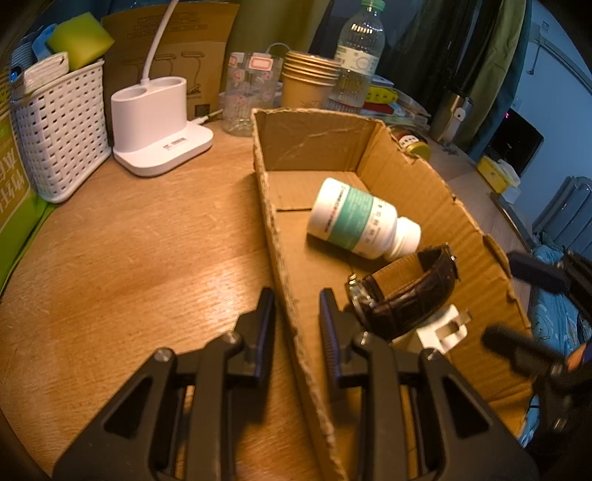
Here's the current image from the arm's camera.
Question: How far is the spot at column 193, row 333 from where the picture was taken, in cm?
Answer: about 10.9 centimetres

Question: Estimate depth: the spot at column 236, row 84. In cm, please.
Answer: about 20.4 centimetres

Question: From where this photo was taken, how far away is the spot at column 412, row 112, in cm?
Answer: about 48.7 centimetres

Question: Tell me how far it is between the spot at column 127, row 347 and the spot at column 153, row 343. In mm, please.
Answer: about 18 millimetres

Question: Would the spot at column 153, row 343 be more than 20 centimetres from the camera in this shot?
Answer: nope

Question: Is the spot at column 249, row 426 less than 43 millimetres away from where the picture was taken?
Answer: nope

